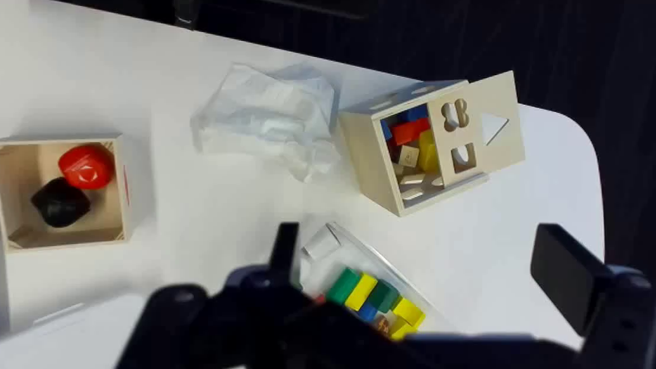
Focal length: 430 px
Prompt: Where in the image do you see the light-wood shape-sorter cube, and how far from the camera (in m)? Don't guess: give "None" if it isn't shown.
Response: <368, 159>, 0.59 metres

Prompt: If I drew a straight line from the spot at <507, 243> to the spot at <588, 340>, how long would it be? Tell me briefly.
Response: roughly 0.77 metres

